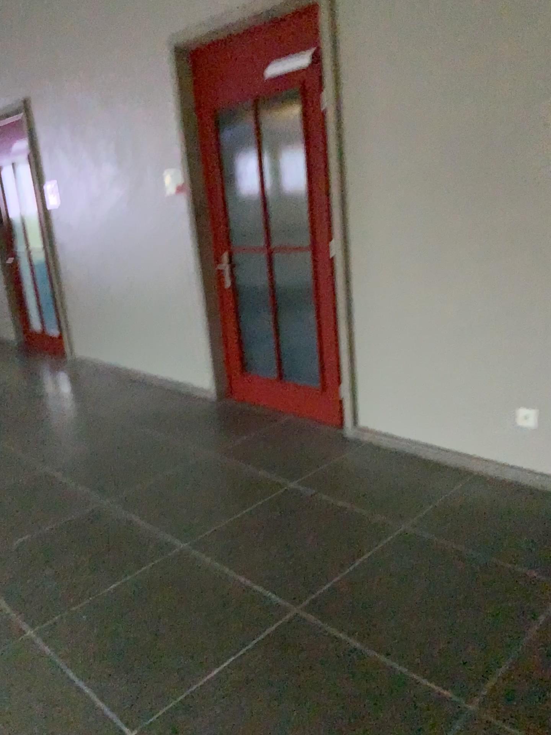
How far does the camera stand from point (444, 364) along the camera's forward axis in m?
3.09

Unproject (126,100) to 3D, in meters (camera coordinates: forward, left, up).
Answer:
(4.48, 1.09, 1.90)

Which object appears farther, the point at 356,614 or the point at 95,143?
the point at 95,143

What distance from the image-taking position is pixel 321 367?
376cm

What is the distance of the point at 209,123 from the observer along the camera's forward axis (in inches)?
157

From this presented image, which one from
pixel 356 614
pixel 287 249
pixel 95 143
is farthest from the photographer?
pixel 95 143

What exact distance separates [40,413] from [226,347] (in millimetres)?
1495

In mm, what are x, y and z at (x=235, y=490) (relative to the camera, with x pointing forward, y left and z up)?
(3092, 197, -666)

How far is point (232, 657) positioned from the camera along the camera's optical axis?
1.96 metres

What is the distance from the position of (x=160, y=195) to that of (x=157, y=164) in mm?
221

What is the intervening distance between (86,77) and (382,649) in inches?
181

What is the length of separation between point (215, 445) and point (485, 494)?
159 cm

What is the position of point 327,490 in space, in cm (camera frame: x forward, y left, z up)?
(300, -26, -65)

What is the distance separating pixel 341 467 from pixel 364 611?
45.7 inches

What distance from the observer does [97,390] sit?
4.97 meters

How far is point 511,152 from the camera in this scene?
8.50ft

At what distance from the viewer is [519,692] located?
1.73 metres

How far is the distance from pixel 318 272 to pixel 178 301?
4.73 feet

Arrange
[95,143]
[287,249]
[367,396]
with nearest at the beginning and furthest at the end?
[367,396]
[287,249]
[95,143]

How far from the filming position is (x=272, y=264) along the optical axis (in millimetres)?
3885

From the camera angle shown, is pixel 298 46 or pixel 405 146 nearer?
pixel 405 146

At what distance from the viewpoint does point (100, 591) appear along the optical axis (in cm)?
237

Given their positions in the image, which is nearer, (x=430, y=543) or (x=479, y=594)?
(x=479, y=594)
